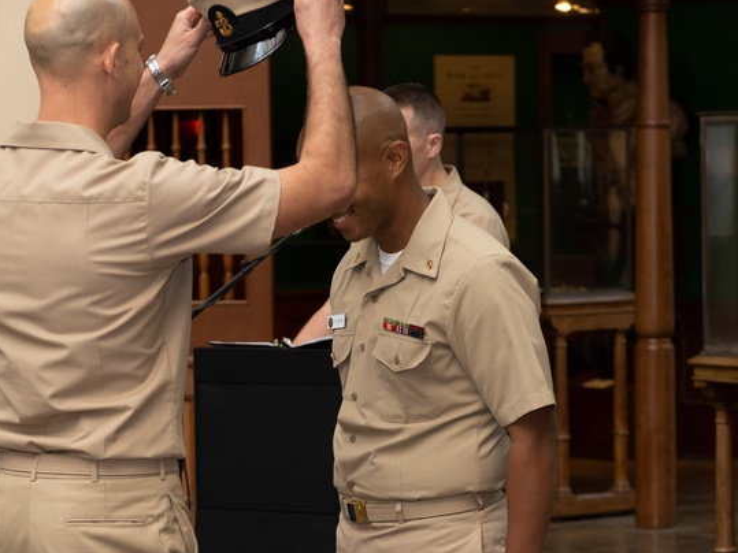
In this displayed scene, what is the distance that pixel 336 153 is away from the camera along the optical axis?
8.67 feet

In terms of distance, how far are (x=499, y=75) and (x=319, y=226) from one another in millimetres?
1785

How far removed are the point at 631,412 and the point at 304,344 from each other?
7171 mm

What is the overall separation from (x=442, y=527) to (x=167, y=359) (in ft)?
1.91

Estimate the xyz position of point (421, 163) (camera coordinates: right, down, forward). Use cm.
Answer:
(14, -31, 500)

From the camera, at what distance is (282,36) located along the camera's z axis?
2847 mm

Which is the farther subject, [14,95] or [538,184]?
[538,184]

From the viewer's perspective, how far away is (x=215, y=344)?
4.08 m

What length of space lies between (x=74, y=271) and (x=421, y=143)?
2526 mm

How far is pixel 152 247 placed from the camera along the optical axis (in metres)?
2.59

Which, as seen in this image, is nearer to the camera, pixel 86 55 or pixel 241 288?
pixel 86 55

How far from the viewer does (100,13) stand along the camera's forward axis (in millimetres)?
2637

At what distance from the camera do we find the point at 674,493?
8821 mm

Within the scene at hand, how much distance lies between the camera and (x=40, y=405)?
2634mm

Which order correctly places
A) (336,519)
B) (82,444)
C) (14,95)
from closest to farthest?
1. (82,444)
2. (336,519)
3. (14,95)

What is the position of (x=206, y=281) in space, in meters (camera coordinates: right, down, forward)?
(-0.68, 0.02, 7.62)

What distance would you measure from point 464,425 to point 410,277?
265 mm

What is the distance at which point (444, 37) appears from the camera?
12.1 metres

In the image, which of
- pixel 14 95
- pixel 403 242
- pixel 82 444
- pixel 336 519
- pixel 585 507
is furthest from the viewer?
pixel 585 507

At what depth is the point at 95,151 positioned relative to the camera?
2645 mm

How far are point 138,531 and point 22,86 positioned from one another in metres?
5.12

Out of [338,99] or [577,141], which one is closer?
[338,99]

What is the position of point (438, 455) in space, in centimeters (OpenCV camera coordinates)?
(11, 29, 297)
